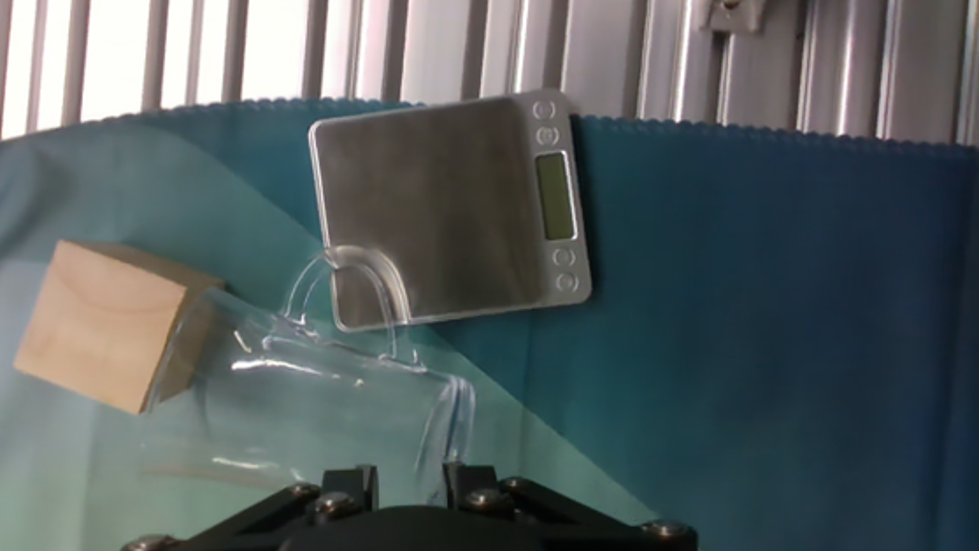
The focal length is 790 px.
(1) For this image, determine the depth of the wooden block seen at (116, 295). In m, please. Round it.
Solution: 0.34 meters
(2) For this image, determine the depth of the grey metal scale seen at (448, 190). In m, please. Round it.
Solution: 0.38 meters
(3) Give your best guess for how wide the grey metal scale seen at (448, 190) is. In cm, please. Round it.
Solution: 12 centimeters
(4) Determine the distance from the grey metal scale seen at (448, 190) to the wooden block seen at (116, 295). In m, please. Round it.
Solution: 0.16 meters
